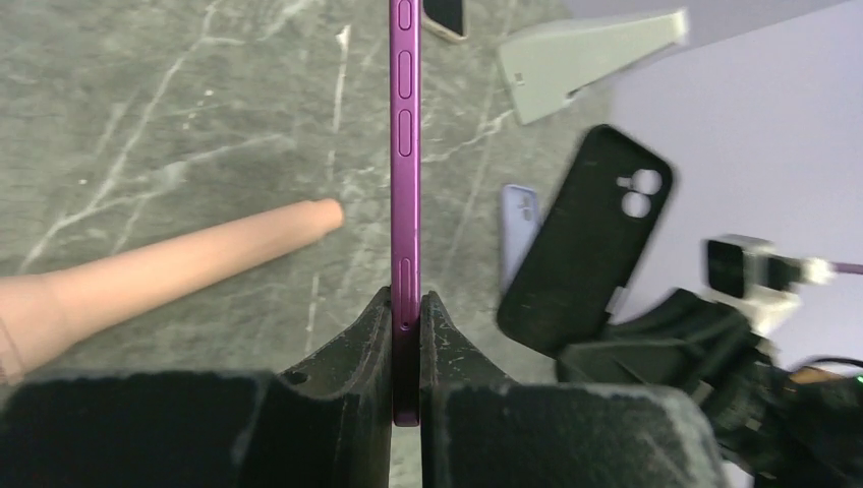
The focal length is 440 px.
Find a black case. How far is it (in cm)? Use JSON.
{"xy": [582, 256], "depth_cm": 28.5}
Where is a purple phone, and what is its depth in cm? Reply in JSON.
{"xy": [403, 231], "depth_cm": 11.4}
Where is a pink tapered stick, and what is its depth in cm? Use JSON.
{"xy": [61, 305], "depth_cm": 19.9}
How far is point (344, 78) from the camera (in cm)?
37.5
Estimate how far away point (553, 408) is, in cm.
3.3
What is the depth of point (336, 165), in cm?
36.5
